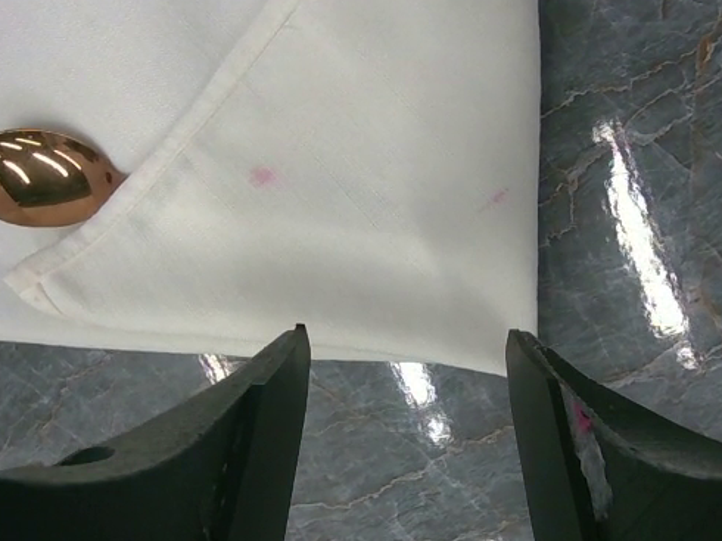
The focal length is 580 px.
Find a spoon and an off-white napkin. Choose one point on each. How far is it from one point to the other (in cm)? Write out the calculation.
Spoon: pixel (28, 176), depth ≈ 22.4 cm
Off-white napkin: pixel (339, 187), depth ≈ 21.5 cm
Gap in the image plane ≈ 12.4 cm
Depth gap = 22.4 - 21.5 = 0.9 cm
Distance = √(gap in the image plane² + depth gap²) = √(12.4² + 0.9²) = 12.4 cm
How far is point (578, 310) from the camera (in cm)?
20.8
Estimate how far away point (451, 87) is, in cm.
19.5
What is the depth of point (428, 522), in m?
0.245
